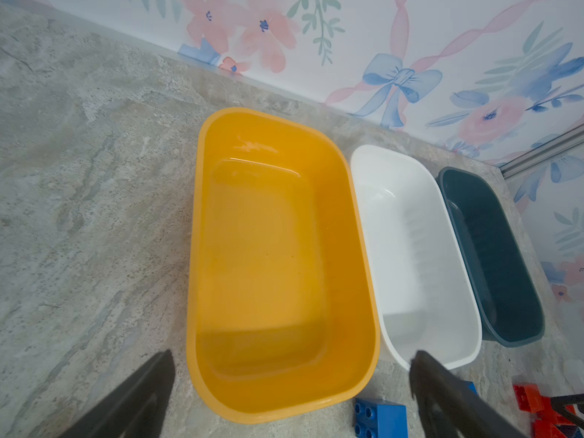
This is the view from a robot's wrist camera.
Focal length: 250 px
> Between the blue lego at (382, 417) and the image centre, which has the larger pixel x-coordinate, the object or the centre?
the object
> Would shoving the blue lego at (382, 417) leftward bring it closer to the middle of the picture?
yes
